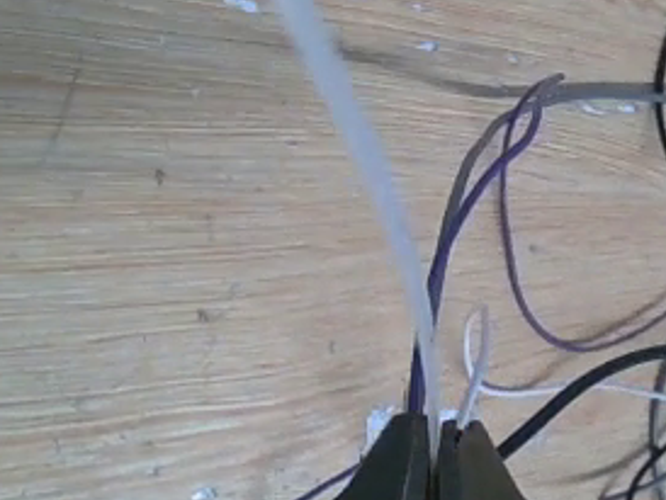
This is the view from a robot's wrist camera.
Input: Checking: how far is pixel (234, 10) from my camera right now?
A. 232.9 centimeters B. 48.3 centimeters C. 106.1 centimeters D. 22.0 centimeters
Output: D
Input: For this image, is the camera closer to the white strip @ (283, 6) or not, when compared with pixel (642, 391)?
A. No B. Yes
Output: B
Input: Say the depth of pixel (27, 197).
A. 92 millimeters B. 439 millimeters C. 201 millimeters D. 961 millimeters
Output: C
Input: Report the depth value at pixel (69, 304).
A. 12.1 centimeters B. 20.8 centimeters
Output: B
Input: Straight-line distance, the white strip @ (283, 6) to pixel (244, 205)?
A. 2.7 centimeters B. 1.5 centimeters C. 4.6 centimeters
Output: C
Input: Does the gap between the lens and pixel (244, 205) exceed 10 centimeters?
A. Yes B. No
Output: A
